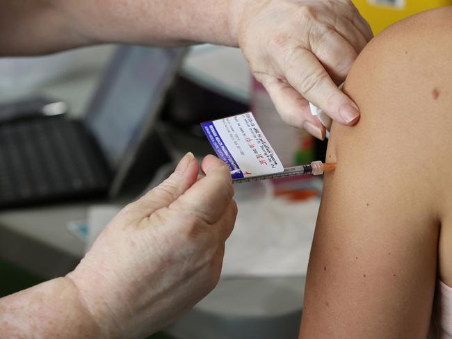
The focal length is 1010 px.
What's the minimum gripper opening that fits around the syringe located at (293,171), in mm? 6 mm.
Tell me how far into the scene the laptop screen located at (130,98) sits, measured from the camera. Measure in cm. 119.1 cm.
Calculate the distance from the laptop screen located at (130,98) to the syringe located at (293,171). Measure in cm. 48.3 cm.
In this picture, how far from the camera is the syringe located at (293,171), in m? 0.745 m.
